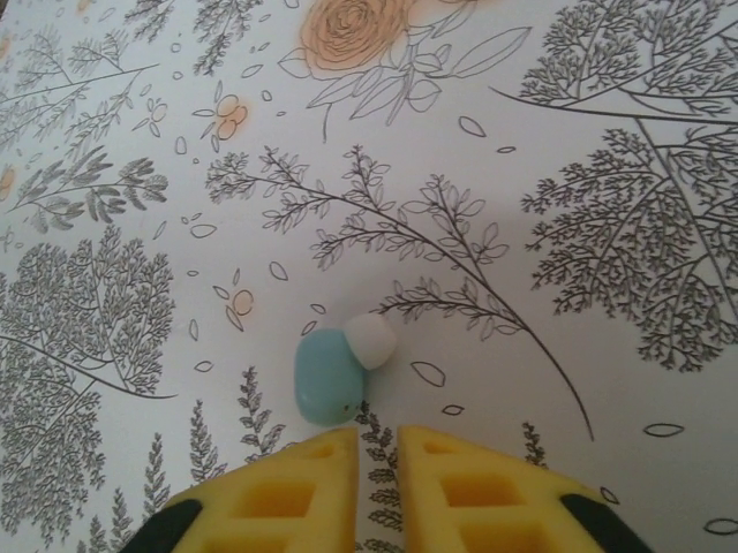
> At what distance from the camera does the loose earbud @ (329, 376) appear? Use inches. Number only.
4
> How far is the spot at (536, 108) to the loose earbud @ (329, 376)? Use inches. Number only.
3
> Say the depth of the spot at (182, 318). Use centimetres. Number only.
14
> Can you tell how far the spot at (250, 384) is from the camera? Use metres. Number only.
0.12
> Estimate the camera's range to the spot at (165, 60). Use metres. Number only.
0.18
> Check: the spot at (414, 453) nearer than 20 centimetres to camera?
yes
